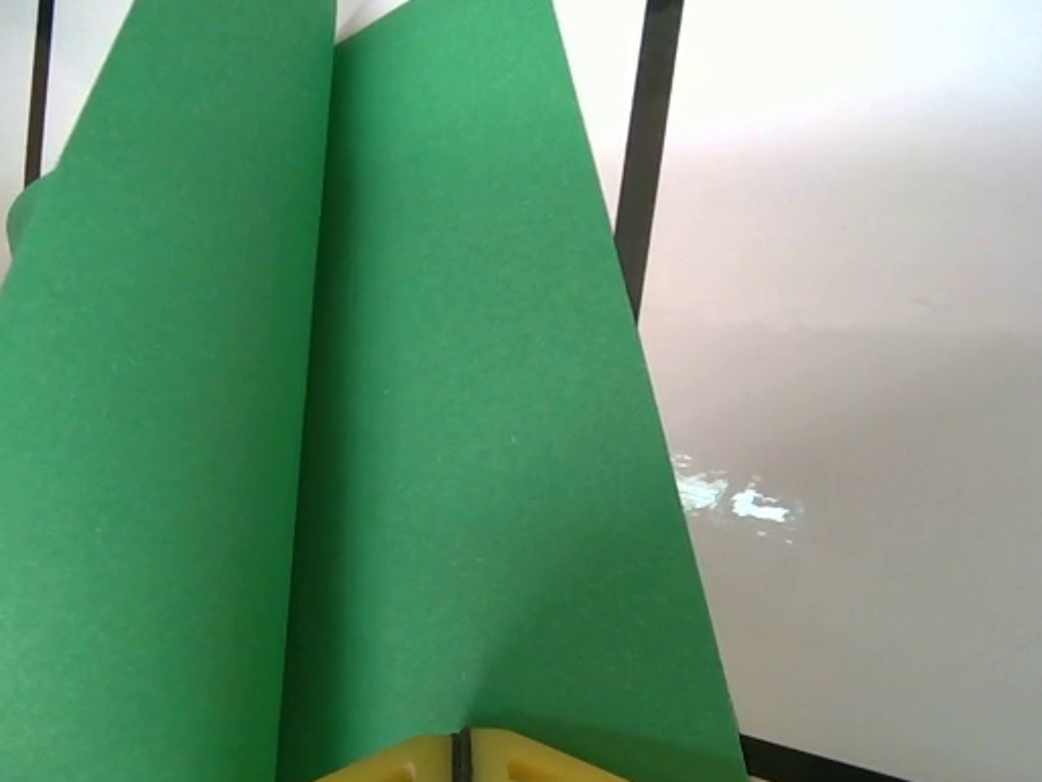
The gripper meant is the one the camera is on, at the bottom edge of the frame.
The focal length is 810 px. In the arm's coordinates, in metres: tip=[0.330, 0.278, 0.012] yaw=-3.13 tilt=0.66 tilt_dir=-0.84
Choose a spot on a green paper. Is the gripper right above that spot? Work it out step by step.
Green paper: pixel (494, 565)
Where the gripper would land: (477, 770)
Gap right in the image ≈ 0.006 m
Gap up in the image ≈ 0.025 m
Image right, in the arm's axes = (cos(yaw), sin(yaw)) = (cos(-3.13), sin(-3.13)) = (-1.000, -0.012)
Image up, in the arm's axes = (-sin(yaw), cos(yaw)) = (0.012, -1.000)
Move = gap right · image right + gap up · image up = 0.006 · (-1.000, -0.012) + 0.025 · (0.012, -1.000) = (-0.006, -0.025) m
Goal = tip + move = (0.330, 0.278) + (-0.006, -0.025) = (0.324, 0.253) m
Distance to move = √((-0.006)² + (-0.025)²) = 0.026 m
Lined up (within 0.02 m)? 0.026 ≥ 0.02, so no
